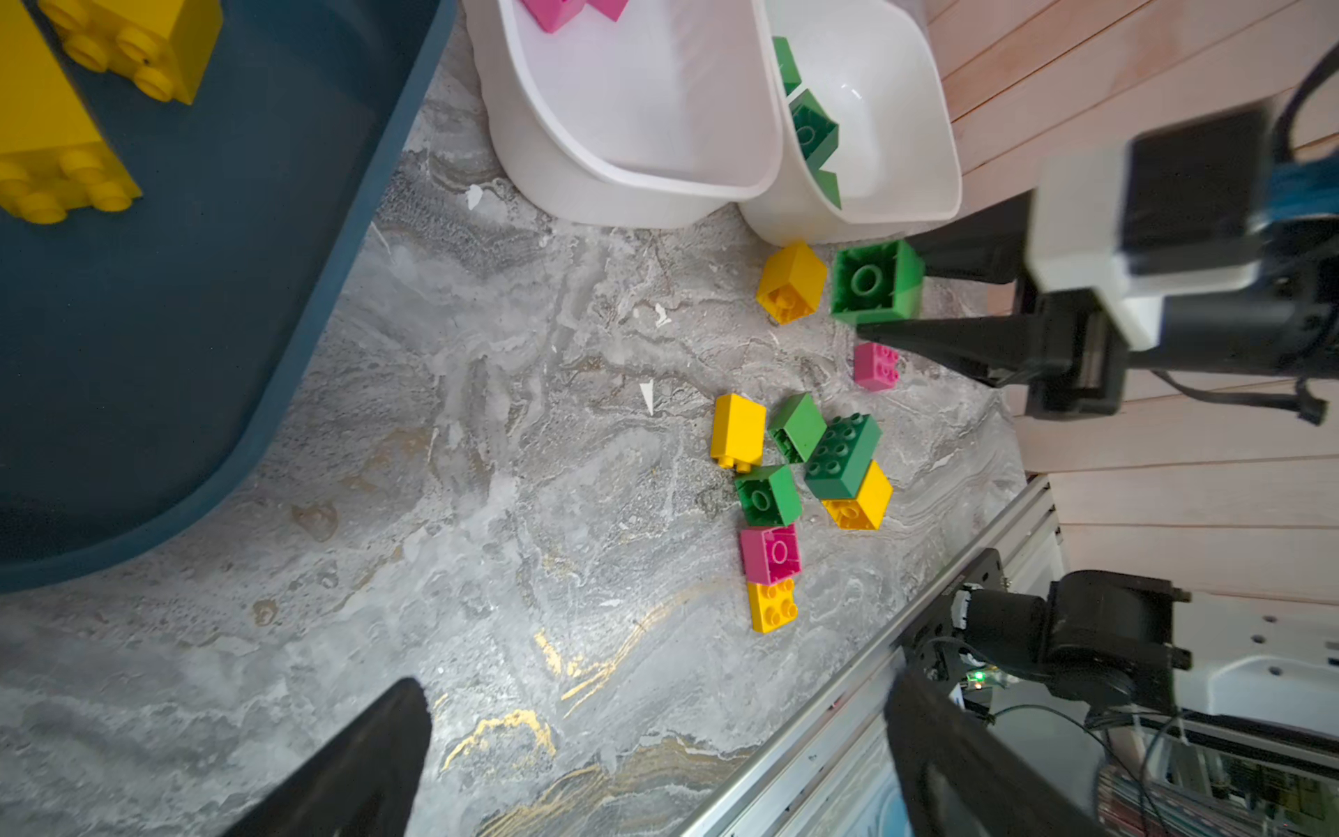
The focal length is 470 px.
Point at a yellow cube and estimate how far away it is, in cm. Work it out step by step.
Location: (792, 283)
Edge pixels: (769, 259), (816, 309)
Size in the image = sqrt((816 - 769)**2 + (309 - 259)**2) = 69 px
True size ~ 5.0 cm
Distance = focal length * true size / size in the image = 470 * 5.0 / 69 = 34.1 cm
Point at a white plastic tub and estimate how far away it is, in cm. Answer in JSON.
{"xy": [634, 111], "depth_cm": 29.5}
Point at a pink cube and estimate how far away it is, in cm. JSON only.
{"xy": [769, 547], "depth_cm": 29.6}
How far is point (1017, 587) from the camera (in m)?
0.54
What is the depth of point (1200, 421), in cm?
52.6
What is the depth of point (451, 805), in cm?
20.0
